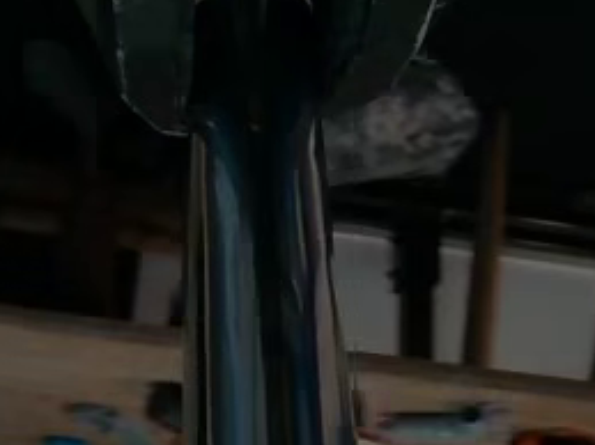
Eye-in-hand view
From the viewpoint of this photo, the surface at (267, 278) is 8.8 centimetres away.
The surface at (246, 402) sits 8.4 centimetres from the camera.
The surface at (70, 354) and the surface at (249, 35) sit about 68.8 centimetres from each other.
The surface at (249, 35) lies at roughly 9.9 centimetres from the camera.
